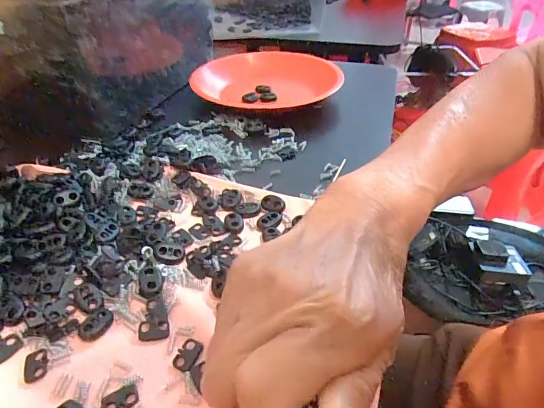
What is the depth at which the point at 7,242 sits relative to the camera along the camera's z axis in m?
0.26

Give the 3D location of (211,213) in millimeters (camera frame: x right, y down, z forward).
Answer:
(-50, 8, 318)

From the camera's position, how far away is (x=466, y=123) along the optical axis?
25.5cm

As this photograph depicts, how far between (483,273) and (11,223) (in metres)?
0.60

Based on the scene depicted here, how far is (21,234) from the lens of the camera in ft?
0.89

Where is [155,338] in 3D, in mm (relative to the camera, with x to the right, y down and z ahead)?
(-70, 80, 229)

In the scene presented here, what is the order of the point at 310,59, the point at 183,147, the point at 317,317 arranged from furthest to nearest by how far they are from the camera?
the point at 310,59 > the point at 183,147 > the point at 317,317

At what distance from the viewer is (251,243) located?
0.29m

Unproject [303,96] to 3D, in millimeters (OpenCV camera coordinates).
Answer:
(43, -149, 533)

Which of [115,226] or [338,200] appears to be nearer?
[338,200]

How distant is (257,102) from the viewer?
0.50 meters

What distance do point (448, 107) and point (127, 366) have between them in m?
0.27

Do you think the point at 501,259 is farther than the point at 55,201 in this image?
Yes

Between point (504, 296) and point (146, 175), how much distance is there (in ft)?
1.74

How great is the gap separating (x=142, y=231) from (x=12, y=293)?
0.09m

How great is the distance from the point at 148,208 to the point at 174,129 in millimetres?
137

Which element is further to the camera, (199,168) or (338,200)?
(199,168)

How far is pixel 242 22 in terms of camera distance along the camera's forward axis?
0.80 metres

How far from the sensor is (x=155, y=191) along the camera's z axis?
13.02 inches

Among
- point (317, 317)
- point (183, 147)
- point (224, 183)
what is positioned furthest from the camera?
point (183, 147)

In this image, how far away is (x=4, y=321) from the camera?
0.765 feet

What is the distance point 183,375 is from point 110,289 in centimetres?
7.8

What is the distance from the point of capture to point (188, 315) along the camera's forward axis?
23.9 cm
